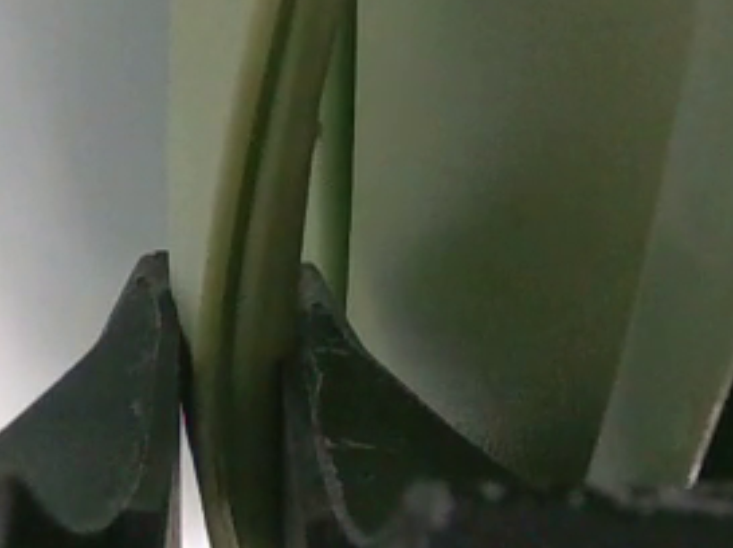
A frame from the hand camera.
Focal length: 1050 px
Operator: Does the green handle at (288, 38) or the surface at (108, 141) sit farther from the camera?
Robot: I'd go with the surface at (108, 141).
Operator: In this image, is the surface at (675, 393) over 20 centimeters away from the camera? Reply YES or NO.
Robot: NO
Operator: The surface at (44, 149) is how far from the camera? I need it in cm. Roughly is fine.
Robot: The surface at (44, 149) sits about 16 centimeters away.
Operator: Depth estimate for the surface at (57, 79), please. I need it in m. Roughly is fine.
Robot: Depth: 0.15 meters.
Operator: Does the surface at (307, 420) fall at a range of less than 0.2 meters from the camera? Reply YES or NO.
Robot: YES
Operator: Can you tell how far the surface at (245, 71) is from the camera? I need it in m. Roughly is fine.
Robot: 0.10 meters.
